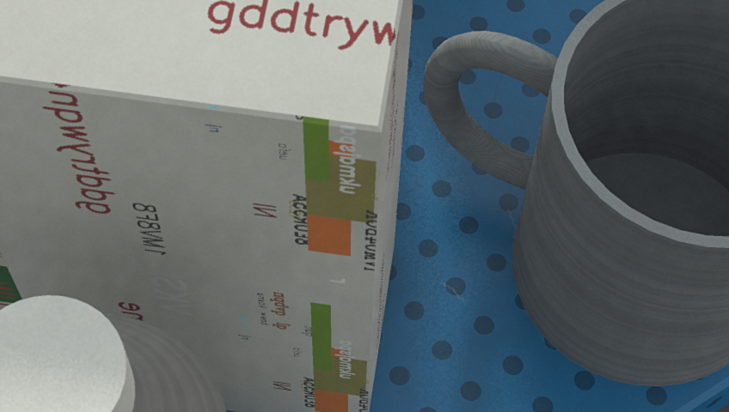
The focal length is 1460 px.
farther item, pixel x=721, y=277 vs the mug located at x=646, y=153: The mug located at x=646, y=153.
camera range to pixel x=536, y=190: 38.8 cm.
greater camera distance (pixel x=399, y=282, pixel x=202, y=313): Pixel x=399, y=282.
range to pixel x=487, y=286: 43.5 cm.
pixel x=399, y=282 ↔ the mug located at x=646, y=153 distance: 8.8 cm.
